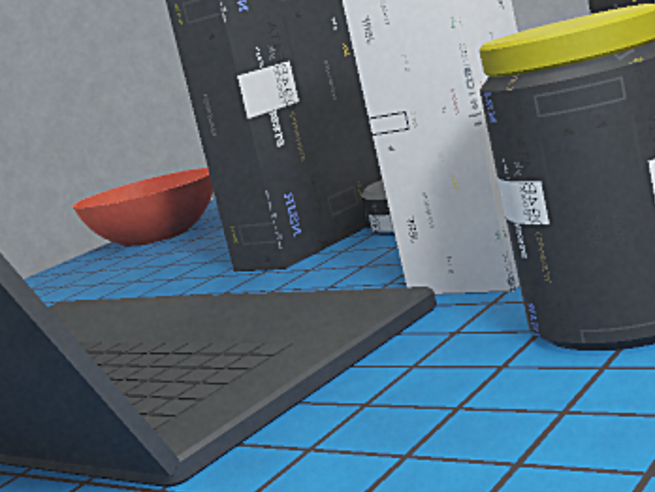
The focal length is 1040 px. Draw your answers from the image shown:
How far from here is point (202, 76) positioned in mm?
768

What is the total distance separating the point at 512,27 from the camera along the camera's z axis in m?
0.618

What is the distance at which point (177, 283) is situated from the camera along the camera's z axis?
81.7 cm

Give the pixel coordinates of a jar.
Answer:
(599, 180)

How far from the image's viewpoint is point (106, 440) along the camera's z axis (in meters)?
0.421

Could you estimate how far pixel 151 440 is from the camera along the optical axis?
1.353 ft

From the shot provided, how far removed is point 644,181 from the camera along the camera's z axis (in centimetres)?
45.2

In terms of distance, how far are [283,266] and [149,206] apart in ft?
0.841

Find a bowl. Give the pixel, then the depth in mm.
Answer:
[151, 210], 991 mm

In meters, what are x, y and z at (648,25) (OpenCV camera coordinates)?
(0.133, -0.092, 0.450)

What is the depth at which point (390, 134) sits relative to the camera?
60.6 cm

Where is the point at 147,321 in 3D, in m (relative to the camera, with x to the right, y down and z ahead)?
(-0.116, 0.049, 0.665)

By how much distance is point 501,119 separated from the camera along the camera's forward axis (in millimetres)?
468

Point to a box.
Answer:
(433, 95)

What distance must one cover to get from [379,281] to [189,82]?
22.3 centimetres
